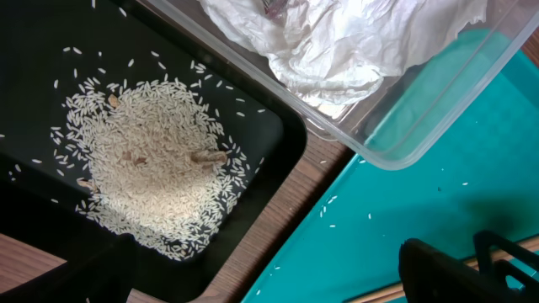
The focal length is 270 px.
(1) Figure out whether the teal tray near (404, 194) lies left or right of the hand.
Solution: right
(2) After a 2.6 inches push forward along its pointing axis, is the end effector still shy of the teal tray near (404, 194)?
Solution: yes
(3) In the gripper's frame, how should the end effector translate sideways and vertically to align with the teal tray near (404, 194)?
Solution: right: 0.134 meters / down: 0.084 meters
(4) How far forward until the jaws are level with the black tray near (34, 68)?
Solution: 0.138 meters
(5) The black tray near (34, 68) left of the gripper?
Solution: yes
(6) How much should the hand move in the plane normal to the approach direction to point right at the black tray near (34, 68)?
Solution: left: 0.176 meters / up: 0.040 meters
